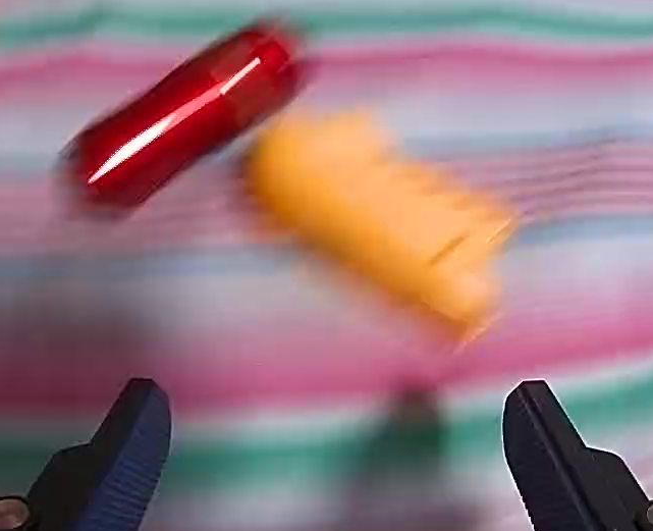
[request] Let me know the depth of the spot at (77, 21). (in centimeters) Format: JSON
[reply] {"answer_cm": 18.5}
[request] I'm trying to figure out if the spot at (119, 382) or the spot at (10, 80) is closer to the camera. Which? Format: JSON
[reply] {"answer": "spot at (119, 382)"}
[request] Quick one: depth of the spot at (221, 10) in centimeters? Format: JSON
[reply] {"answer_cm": 19.2}
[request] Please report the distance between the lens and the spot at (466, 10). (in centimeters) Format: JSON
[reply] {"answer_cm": 20.3}
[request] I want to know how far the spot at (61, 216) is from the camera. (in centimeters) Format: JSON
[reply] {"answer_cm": 16.1}
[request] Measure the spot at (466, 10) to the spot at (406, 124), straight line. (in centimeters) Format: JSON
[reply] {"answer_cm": 5.7}
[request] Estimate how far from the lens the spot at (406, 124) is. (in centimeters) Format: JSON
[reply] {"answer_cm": 18.3}
